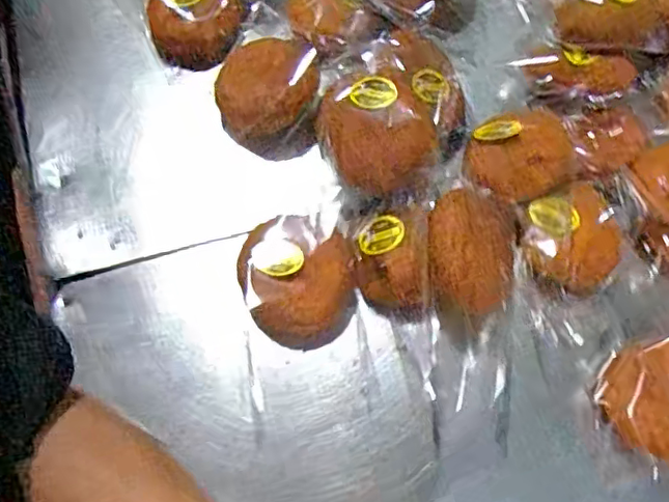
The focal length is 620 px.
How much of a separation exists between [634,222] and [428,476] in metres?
0.271

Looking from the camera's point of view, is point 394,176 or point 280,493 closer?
point 280,493

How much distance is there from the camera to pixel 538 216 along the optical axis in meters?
0.510

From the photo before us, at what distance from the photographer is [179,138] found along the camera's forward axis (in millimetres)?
588

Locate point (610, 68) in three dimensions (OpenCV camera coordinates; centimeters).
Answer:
(24.5, -16.2, 54.0)

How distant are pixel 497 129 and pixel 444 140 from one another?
0.063m

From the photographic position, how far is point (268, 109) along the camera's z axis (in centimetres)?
55.9

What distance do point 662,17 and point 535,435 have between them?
1.262 feet

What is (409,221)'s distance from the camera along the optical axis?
0.484 m

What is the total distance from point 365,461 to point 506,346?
5.67 inches

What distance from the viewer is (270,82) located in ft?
1.817

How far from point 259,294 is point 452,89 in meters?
0.247

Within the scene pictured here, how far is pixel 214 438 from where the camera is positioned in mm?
485

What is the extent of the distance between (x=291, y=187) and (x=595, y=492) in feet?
1.136

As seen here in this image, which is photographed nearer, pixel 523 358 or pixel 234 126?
pixel 523 358

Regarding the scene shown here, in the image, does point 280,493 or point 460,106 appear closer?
point 280,493

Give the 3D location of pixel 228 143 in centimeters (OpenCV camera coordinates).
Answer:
(-9.9, -10.1, 58.3)

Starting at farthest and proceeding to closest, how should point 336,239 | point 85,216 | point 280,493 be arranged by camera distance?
point 85,216
point 336,239
point 280,493

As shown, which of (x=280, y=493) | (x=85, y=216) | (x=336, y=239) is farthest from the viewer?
(x=85, y=216)

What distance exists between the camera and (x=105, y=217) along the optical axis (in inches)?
22.59

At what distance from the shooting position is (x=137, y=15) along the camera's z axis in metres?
0.640

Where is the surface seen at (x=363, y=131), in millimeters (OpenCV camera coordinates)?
(24, -99, 508)

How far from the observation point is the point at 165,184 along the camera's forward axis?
0.581 metres
